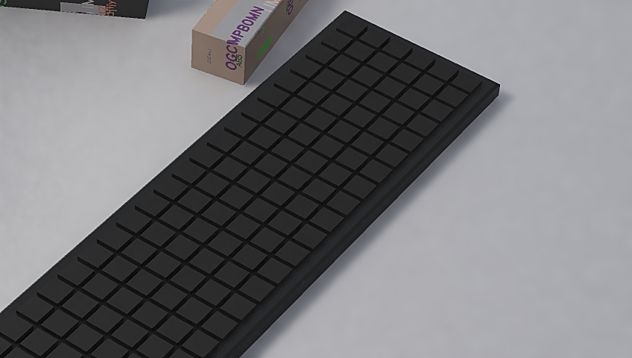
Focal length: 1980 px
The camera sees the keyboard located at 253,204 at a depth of 1.26 m.
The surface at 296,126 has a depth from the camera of 1.32 m.
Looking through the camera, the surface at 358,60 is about 1.37 m away.
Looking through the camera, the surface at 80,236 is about 1.25 m away.
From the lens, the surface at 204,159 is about 1.29 m away.
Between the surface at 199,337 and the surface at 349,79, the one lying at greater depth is the surface at 349,79.
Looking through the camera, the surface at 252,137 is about 1.31 m away.
